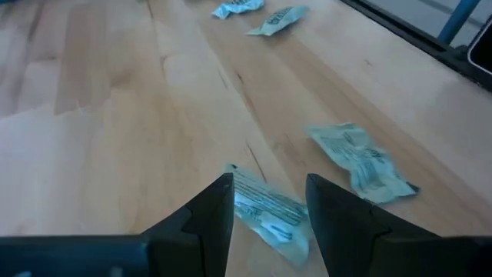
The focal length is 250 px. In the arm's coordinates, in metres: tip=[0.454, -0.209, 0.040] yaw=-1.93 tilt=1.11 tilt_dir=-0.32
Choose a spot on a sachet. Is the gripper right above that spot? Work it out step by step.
Sachet: pixel (267, 214)
Going straight down, the gripper lands at: (271, 197)
Error right in the picture ≈ -0.003 m
Error up in the picture ≈ -0.007 m
Picture right, in the arm's axes = (cos(yaw), sin(yaw)) = (cos(-1.93), sin(-1.93)) = (-0.352, -0.936)
Picture up, in the arm's axes = (-sin(yaw), cos(yaw)) = (0.936, -0.352)
Move = error right × picture right + error up × picture up = -0.003 × (-0.352, -0.936) + (-0.007) × (0.936, -0.352) = (-0.005, 0.005) m
Goal = tip + move = (0.454, -0.209) + (-0.005, 0.005) = (0.449, -0.204) m
Distance to move = √((-0.005)² + 0.005²) = 0.007 m
Lined up (within 0.02 m)? 0.007 < 0.02, so yes
